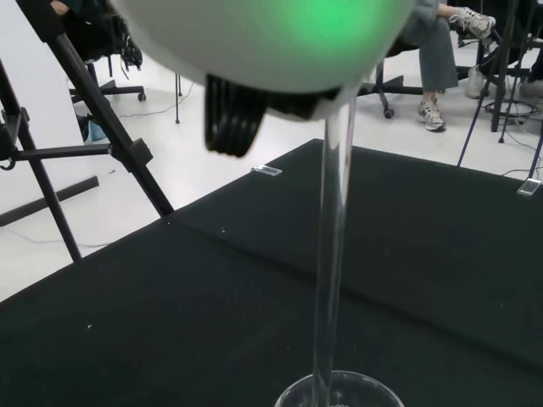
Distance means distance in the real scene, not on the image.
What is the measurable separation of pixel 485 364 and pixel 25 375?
1.216 feet

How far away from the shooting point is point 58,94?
2361 millimetres

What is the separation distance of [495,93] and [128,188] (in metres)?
2.38

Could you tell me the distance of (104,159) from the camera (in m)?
2.87

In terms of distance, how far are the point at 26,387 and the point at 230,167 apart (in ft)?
7.54

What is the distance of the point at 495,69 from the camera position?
3184 millimetres

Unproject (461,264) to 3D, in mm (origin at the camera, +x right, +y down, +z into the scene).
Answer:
(191, 61, 532)

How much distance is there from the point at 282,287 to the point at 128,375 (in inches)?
6.55

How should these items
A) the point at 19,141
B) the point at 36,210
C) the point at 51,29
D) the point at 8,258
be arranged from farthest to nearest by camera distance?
the point at 36,210
the point at 8,258
the point at 19,141
the point at 51,29

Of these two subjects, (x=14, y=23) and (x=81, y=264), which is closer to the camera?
(x=81, y=264)

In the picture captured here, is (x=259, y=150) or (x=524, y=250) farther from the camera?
(x=259, y=150)

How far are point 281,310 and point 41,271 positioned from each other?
1.70 metres

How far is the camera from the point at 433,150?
8.902 feet

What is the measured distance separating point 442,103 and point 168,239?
3120 mm

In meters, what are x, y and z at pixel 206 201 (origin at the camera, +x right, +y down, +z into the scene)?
(-0.091, -0.004, 0.695)

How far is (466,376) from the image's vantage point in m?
0.40

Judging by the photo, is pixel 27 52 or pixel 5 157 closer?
pixel 5 157

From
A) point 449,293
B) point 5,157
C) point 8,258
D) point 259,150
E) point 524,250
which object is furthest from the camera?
point 259,150

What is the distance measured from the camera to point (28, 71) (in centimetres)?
221.4

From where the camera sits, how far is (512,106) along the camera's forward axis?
3.29m

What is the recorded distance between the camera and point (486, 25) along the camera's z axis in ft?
9.63

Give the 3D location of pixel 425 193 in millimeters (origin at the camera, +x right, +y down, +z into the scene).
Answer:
(197, -14, 675)

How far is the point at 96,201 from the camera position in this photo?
7.935 ft
